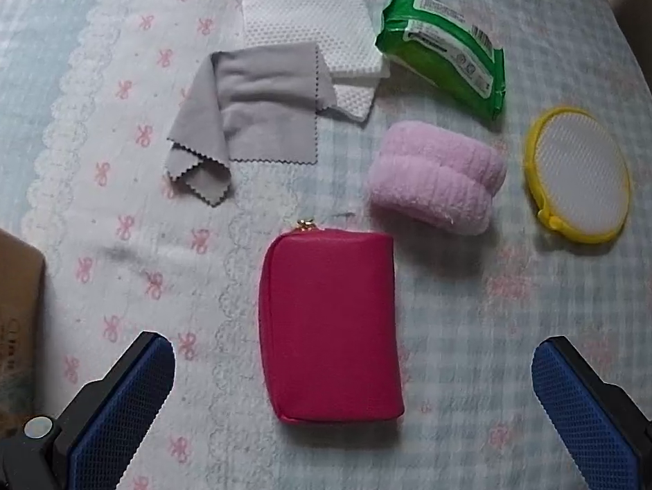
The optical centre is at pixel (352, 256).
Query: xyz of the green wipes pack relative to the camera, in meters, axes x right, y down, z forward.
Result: (0.058, -0.113, 0.269)
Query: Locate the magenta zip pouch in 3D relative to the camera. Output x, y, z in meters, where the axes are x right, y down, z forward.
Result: (-0.011, 0.052, 0.200)
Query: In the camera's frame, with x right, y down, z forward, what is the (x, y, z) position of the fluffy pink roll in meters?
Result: (0.043, -0.021, 0.225)
